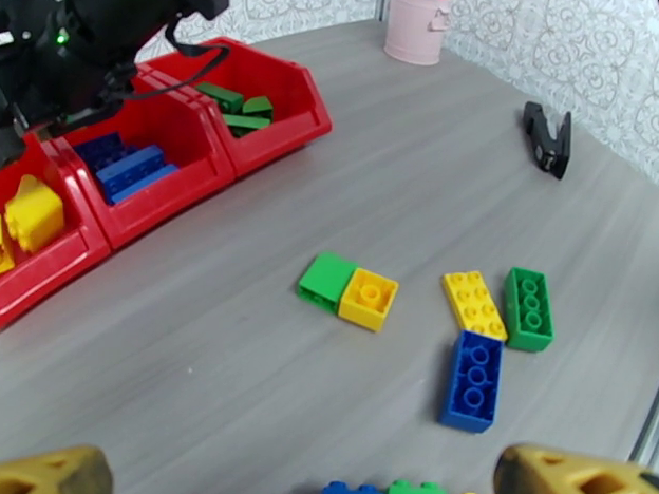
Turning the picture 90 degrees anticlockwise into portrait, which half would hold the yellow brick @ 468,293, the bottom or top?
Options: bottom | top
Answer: top
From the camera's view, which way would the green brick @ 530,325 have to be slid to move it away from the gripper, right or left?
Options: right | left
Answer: right
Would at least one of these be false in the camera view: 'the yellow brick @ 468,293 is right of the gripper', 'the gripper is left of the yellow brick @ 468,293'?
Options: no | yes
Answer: no
